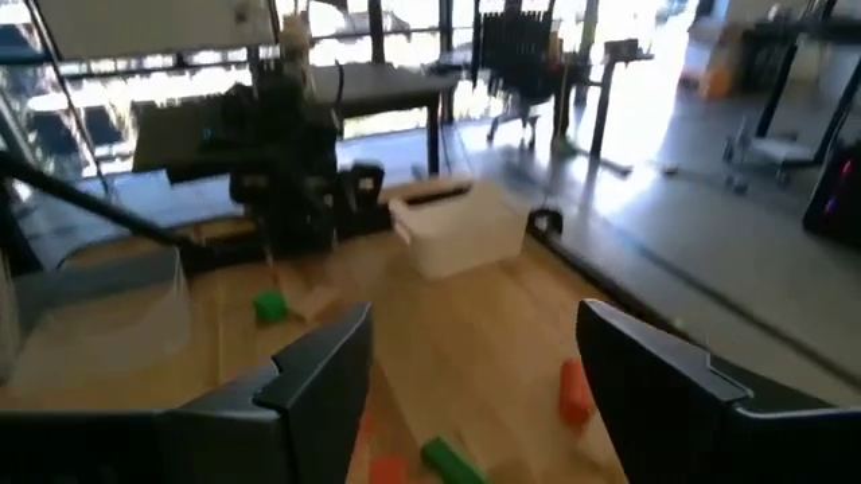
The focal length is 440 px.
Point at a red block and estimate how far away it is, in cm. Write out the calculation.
Pixel: (575, 394)
Edges: (576, 359), (576, 428)
Apparent size = 428 - 359 = 69 px
Real size: about 7.0 cm
Depth = focal length * real size / apparent size = 440 * 7.0 / 69 = 44.6 cm
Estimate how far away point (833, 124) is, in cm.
284.4
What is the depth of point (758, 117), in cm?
340.4
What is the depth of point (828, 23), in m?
2.57
